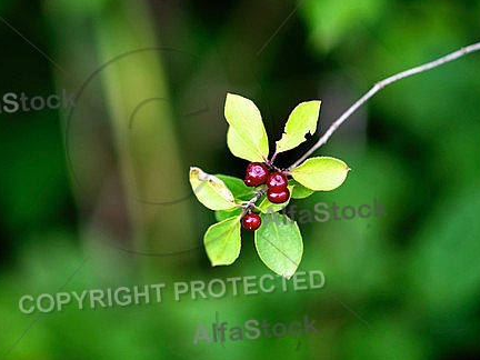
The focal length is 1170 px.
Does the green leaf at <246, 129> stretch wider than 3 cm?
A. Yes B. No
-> B
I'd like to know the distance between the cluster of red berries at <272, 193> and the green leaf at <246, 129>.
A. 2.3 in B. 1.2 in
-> B
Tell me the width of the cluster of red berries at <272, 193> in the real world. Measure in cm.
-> 2.0 cm
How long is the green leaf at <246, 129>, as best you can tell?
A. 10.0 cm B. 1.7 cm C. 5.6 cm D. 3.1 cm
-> D
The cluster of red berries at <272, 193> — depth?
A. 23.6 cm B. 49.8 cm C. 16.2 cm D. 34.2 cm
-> B
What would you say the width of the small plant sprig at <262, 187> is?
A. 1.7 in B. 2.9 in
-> B
